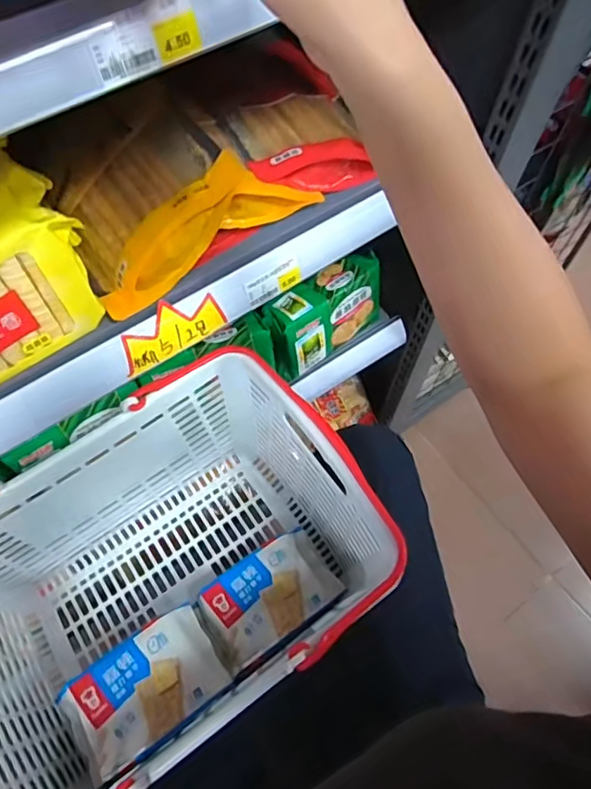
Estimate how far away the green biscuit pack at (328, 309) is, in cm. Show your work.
Edges: (273, 346), (380, 282)
Actual size ≈ 17.2 cm
Size in pixels = √((380 − 273)² + (346 − 282)²) = 125 px
Focal length ≈ 550 px
Distance from the camera = focal length × actual size / size in pixels = 550 × 17.2 / 125 = 75.7 cm
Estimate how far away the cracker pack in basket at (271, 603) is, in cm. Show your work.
Edges: (210, 639), (321, 558)
Actual size ≈ 16.7 cm
Size in pixels = √((321 − 210)² + (639 − 558)²) = 137 px
Distance from the camera = focal length × actual size / size in pixels = 550 × 16.7 / 137 = 67.0 cm
